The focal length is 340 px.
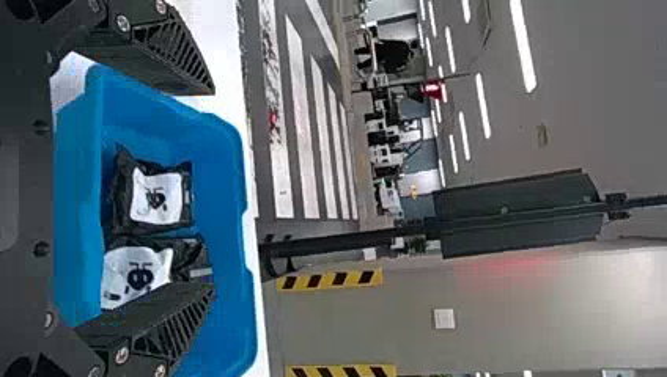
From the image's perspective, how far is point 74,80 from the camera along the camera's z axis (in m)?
0.331

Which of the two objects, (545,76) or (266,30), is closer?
(266,30)

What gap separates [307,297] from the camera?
2.451 metres

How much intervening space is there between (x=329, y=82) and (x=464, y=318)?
14.267 feet

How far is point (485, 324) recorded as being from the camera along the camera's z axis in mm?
2181

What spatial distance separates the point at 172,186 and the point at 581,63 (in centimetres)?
378.3

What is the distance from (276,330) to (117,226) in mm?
2321

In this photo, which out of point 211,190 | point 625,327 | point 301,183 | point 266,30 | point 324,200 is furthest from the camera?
point 324,200

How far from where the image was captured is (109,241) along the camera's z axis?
318 mm

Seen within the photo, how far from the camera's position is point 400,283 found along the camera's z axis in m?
2.322

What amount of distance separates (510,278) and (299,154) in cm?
221.3

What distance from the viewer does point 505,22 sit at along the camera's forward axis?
4.712m

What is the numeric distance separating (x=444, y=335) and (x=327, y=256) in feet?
6.741

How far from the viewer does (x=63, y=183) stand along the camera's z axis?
0.285 meters

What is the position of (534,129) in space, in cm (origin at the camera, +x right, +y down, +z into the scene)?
(248.3, -73.2, 432.0)

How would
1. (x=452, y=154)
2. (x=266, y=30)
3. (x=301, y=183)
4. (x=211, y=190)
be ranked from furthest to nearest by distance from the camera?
(x=452, y=154), (x=301, y=183), (x=266, y=30), (x=211, y=190)

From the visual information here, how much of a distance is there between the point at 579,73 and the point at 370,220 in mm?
4840

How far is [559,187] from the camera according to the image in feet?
5.168

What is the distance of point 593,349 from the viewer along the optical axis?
2037 millimetres

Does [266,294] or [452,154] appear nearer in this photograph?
[266,294]

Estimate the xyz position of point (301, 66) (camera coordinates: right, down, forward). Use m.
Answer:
(-0.436, -1.398, 3.956)

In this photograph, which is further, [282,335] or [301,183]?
[301,183]

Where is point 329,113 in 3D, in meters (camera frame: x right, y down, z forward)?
(-0.142, -1.125, 5.249)
